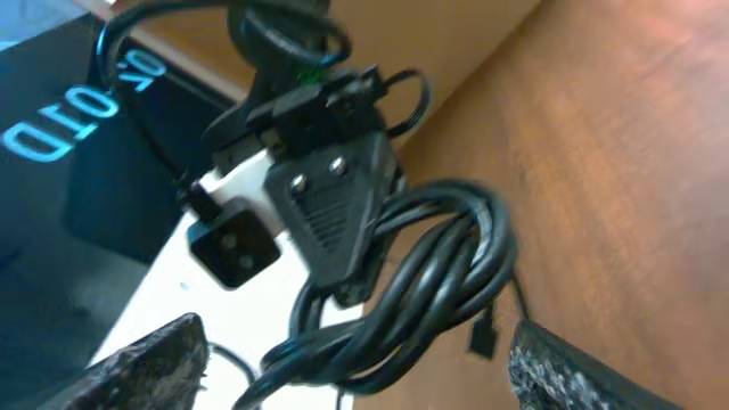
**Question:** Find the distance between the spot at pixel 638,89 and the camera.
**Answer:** 44.6 cm

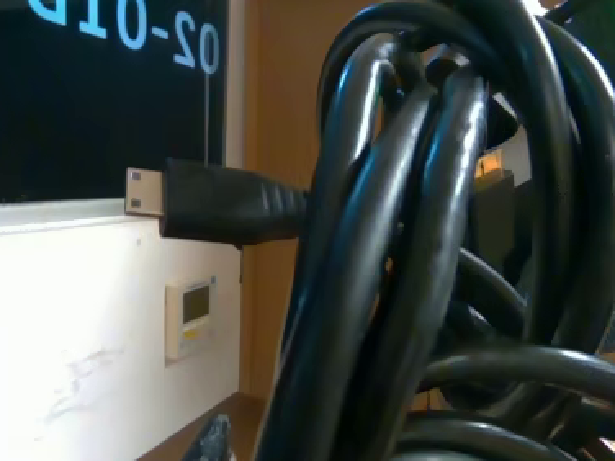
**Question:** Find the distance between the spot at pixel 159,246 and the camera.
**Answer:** 80.0 cm

